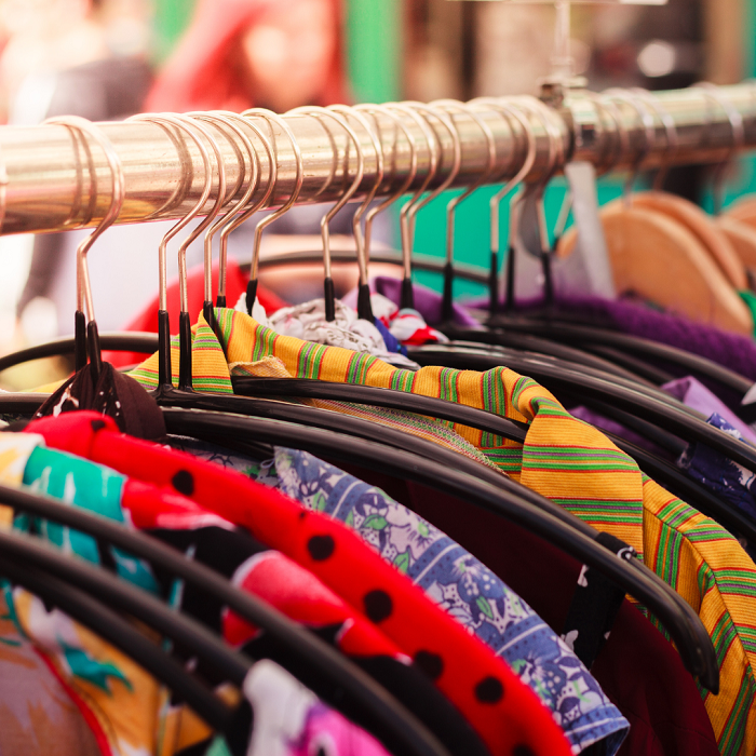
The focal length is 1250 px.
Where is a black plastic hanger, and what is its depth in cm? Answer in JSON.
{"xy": [483, 499], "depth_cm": 45.1}
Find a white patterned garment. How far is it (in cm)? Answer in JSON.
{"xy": [329, 331], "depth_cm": 55.8}
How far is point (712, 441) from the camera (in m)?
0.52
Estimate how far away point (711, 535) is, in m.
0.49
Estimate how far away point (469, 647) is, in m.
0.42
